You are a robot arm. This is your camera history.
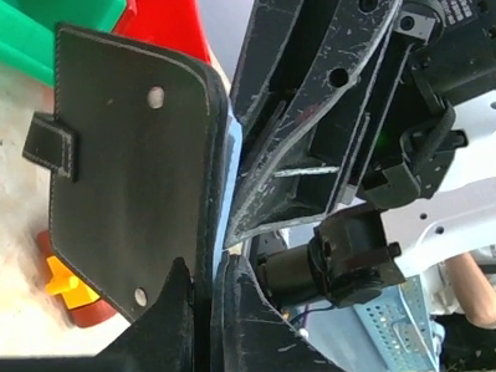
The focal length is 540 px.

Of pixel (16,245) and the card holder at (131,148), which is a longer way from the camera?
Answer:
Pixel (16,245)
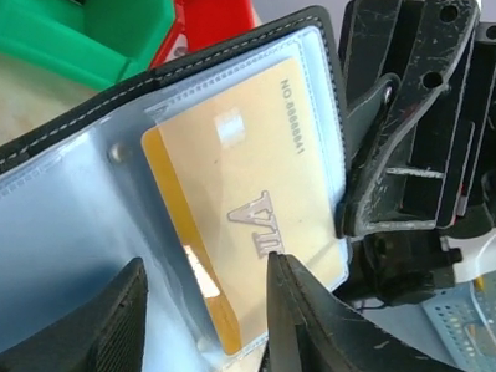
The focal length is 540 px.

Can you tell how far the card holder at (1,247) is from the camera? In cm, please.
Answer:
Approx. 12.0 cm
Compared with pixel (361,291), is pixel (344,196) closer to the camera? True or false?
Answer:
True
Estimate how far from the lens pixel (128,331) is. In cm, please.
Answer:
Approx. 10.6 cm
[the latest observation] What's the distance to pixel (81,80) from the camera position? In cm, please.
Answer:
Approx. 34.2 cm
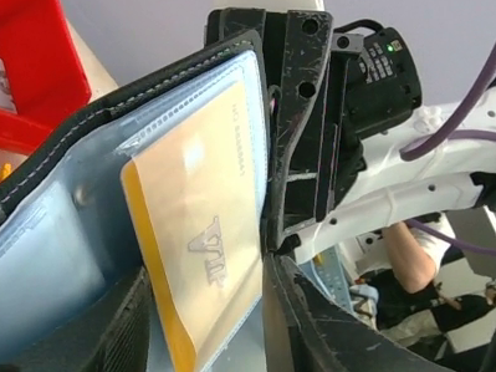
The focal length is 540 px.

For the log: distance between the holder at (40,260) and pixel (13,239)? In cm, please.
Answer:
Approx. 0.9 cm
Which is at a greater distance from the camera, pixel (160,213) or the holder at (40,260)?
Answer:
Pixel (160,213)
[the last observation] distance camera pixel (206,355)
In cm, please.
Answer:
Approx. 17.2 cm
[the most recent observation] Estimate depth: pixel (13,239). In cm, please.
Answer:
Approx. 10.4 cm
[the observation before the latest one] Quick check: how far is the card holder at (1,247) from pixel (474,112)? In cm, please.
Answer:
Approx. 21.7 cm
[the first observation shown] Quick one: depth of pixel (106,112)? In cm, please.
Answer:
Approx. 15.4 cm
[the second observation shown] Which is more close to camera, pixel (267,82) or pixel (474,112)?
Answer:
Pixel (267,82)
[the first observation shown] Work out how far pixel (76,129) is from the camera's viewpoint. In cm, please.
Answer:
Approx. 16.8 cm
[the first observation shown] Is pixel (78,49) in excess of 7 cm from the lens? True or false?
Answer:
True
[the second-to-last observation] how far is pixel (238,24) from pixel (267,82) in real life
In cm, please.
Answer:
Approx. 34.2 cm
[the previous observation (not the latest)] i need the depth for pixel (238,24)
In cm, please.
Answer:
Approx. 47.6 cm
